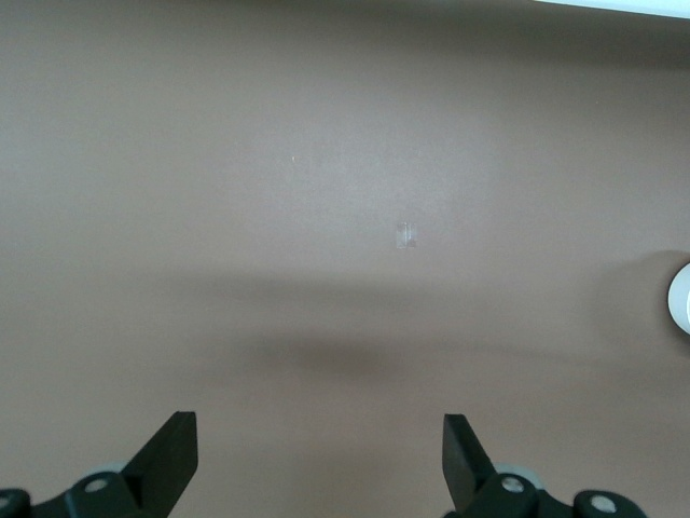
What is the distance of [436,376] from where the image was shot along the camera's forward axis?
1.684ft

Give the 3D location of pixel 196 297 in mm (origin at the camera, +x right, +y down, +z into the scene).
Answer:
(-182, 40, 502)

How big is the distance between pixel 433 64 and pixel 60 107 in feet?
1.42

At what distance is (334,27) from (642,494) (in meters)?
0.69

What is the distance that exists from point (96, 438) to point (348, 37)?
574 millimetres

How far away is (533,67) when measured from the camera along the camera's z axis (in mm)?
477

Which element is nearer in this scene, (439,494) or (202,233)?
(202,233)

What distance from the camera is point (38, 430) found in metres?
0.52

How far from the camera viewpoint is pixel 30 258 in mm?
496

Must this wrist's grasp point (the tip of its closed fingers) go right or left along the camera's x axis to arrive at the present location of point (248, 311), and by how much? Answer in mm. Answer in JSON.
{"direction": "left", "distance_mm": 110}

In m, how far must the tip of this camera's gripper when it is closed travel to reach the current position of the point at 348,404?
0.37

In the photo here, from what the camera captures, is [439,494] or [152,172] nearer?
[152,172]

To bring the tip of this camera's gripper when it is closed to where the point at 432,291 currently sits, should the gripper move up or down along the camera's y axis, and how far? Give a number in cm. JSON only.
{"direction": "up", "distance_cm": 2.8}

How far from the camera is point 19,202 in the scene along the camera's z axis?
48.9cm

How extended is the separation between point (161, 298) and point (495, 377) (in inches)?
16.49

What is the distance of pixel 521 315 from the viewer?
507 mm

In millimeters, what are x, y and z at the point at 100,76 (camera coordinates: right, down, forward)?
(-284, -215, 474)

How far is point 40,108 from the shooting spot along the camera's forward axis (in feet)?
1.57

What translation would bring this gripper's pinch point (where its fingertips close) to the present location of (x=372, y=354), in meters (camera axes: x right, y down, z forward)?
(0.040, 0.048, 0.346)

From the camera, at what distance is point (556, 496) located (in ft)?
1.74

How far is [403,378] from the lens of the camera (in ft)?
1.68

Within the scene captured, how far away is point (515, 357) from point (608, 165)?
253 millimetres

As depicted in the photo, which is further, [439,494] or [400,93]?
[439,494]

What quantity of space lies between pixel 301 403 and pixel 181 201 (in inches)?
11.13

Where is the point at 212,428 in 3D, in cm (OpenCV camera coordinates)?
(-16.9, 20.6, 51.9)
